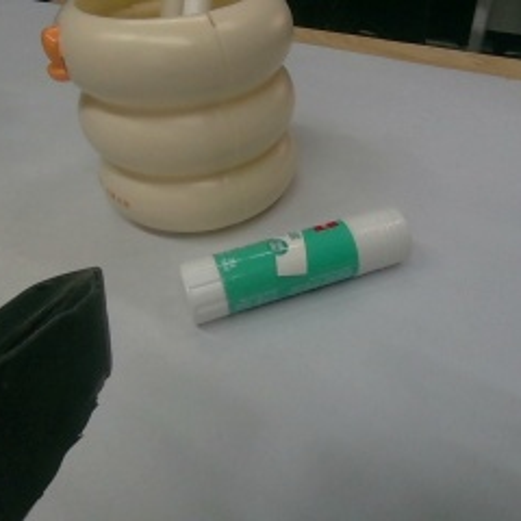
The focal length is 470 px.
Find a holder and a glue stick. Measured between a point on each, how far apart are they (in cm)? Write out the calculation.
Holder: at (185, 107), depth ≈ 18.7 cm
Glue stick: at (296, 263), depth ≈ 18.8 cm
Difference across the image ≈ 7.6 cm
Depth difference = 18.8 - 18.7 = 0.1 cm
Total distance = sqrt(difference across the image^2 + depth difference^2) = sqrt(7.6^2 + 0.1^2) = 7.6 cm
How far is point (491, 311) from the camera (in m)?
0.193
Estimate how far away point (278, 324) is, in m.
0.192
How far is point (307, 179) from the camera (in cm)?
26.6
